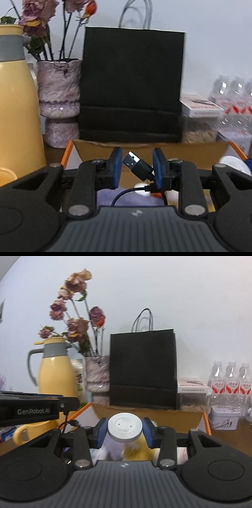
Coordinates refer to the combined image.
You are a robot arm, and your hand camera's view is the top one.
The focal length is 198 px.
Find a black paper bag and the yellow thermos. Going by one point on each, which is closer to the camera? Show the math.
Black paper bag: pixel (133, 84), depth ~ 48.3 cm
Yellow thermos: pixel (5, 100), depth ~ 26.7 cm
Comparison: 26.7 < 48.3
Closer: yellow thermos
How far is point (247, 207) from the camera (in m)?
0.055
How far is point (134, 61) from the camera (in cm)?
47.0
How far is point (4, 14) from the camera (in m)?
0.485
